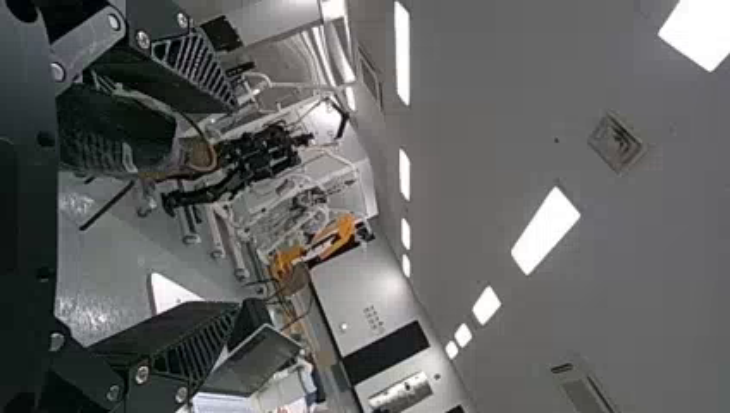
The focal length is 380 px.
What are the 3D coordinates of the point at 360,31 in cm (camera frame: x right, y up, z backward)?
(-14.4, 244.4, -525.8)

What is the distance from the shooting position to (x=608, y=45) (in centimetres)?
177.1

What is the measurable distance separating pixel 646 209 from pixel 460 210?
2.582 m

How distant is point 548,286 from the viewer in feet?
10.797

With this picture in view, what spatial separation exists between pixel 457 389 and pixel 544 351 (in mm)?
5317

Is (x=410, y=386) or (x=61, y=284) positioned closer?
(x=61, y=284)

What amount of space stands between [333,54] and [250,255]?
307.2cm

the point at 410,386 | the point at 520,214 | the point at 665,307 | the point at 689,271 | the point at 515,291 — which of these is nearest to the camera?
the point at 689,271

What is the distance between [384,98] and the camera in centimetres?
547.5

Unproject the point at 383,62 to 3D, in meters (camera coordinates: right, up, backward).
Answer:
(0.160, 1.864, -4.894)

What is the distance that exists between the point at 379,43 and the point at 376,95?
3.464ft

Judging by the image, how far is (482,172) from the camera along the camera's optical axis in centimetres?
357.4

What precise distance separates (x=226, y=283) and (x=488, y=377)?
196.76 inches

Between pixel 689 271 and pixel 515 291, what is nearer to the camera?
pixel 689 271

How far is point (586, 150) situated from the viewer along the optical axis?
2.186m

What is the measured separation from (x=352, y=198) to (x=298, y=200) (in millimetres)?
3099

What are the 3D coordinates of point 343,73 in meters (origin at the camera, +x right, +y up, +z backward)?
(-0.411, 1.978, -5.604)

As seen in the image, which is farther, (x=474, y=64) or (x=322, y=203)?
(x=322, y=203)

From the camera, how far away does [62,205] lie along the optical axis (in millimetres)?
1876

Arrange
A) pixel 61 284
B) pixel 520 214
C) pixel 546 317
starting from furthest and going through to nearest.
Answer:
pixel 546 317 → pixel 520 214 → pixel 61 284

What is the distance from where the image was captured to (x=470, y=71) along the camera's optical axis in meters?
3.035

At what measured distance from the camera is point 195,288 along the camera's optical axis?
2.997 metres

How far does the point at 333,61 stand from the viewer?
213.25 inches
